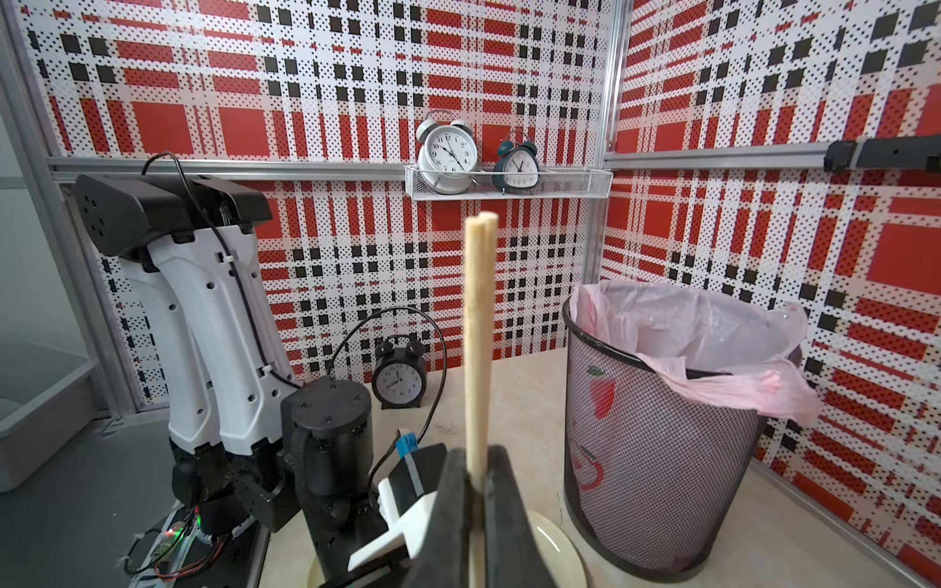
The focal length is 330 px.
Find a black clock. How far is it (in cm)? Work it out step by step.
Location: (397, 374)
Edge pixels: (397, 347), (400, 408)
Size in the image = √((400 - 397)² + (408 - 347)²) = 61 px
Actual size ≈ 11.5 cm
Distance from the camera = focal length · actual size / size in the image = 330 · 11.5 / 61 = 62.2 cm
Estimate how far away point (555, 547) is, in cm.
40.9
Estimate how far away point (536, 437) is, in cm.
59.4
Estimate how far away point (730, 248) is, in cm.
57.8
